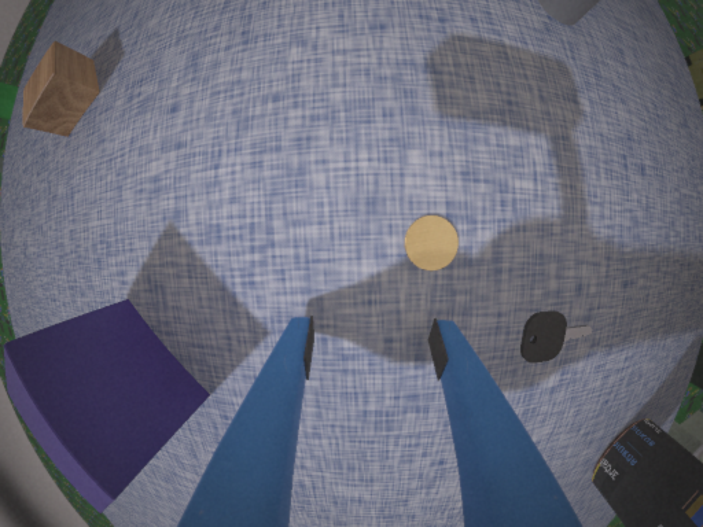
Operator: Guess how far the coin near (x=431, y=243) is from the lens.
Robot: Around 10.3 cm.
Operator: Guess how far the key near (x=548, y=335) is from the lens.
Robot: Around 10.4 cm.
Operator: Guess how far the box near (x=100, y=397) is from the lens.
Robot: Around 6.9 cm.
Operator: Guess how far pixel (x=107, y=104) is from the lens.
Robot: Around 10.6 cm.
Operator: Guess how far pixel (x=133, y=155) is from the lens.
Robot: Around 10.8 cm.
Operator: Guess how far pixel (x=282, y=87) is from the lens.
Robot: Around 10.1 cm.
